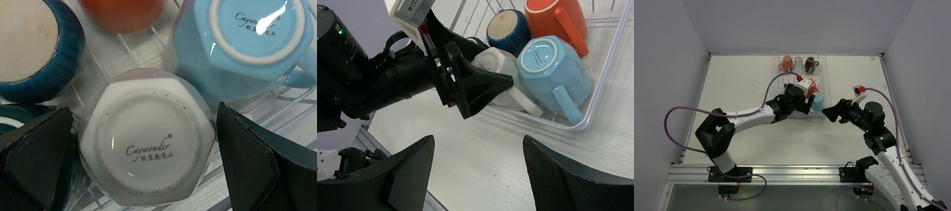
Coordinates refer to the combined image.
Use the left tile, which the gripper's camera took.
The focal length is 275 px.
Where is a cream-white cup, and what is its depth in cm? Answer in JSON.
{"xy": [147, 148], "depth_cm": 12.2}
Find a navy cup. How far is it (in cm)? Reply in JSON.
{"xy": [14, 42], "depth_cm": 17.6}
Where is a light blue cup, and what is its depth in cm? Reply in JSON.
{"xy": [249, 31], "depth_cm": 13.2}
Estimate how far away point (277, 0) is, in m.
0.133
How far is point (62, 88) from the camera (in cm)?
19.0
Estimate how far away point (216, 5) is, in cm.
13.2
